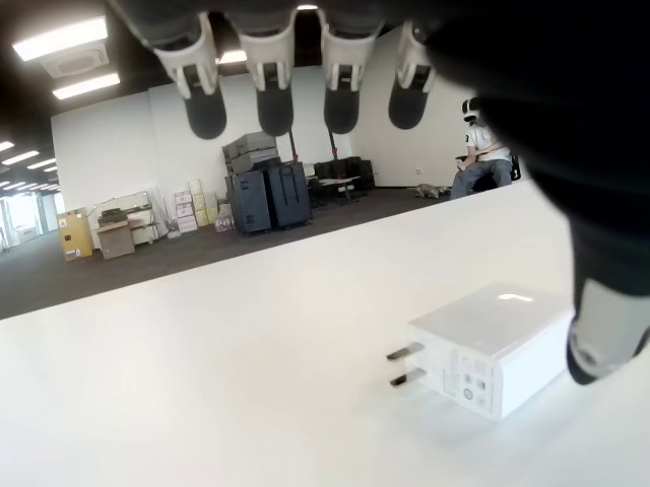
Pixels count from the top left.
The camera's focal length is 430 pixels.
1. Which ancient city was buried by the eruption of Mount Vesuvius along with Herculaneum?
Pompeii
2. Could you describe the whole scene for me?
A black and white robotic hand hovers over a white table with a white power adapter lying on it. Behind the table is a large room with a dark floor, pale walls, boxes and big dark cases. Someone wearing a headset is sitting off to the right.
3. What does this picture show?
It shows a robotic hand above a white power adapter on a white table, with a room full of boxes and cases behind it.
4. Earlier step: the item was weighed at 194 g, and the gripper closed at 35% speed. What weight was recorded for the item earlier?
The recorded weight was 194 g.
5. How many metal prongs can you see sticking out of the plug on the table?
There are two metal prongs.
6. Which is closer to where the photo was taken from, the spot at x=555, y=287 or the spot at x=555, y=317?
The spot at x=555, y=317.
